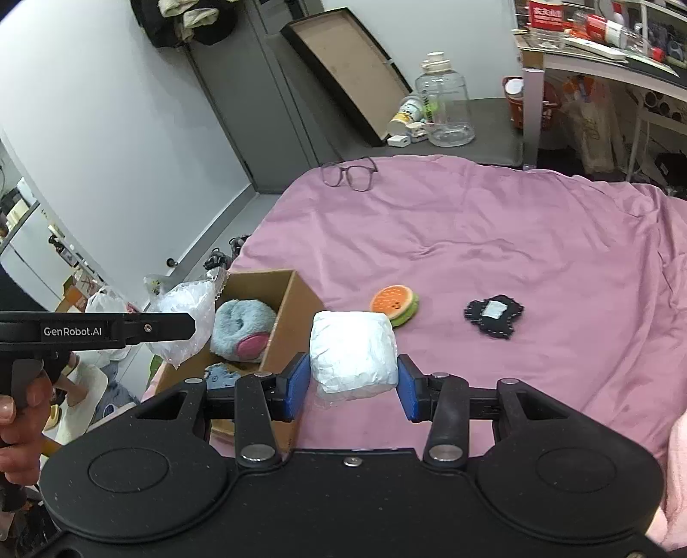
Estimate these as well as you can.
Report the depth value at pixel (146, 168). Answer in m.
1.153
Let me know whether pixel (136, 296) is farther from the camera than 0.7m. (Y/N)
Y
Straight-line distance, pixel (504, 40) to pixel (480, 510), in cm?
106.6
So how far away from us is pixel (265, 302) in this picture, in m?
0.435
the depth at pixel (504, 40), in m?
0.661
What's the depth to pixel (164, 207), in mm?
1289
